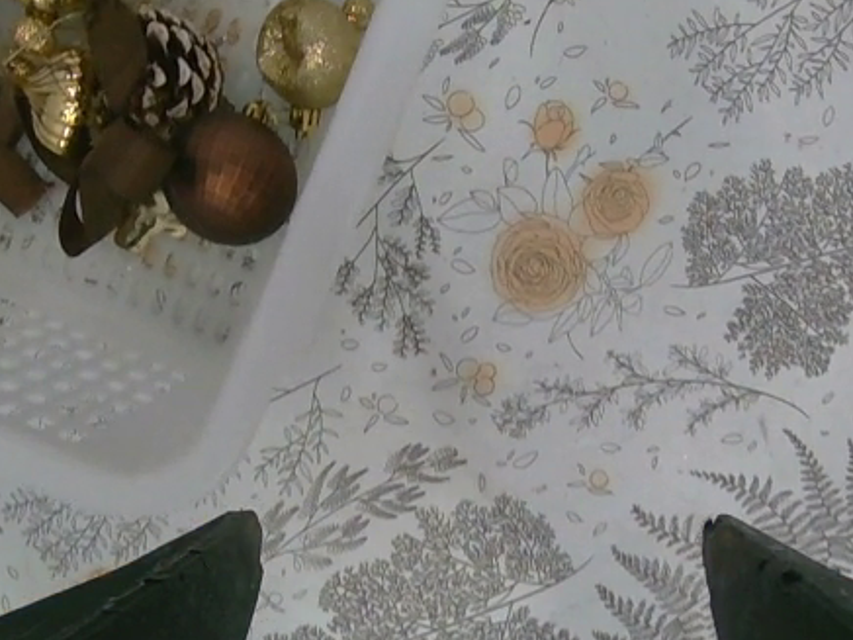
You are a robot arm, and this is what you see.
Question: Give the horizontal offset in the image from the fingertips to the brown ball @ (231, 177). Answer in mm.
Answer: left: 87 mm

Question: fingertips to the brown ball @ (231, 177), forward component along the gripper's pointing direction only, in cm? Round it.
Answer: 15 cm

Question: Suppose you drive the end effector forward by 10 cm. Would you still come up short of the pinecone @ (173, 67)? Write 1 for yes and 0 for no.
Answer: 1

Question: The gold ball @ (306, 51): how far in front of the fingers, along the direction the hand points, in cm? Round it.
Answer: 19 cm

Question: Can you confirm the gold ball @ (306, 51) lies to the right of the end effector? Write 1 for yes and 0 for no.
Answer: 0

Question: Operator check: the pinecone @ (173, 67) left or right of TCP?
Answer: left

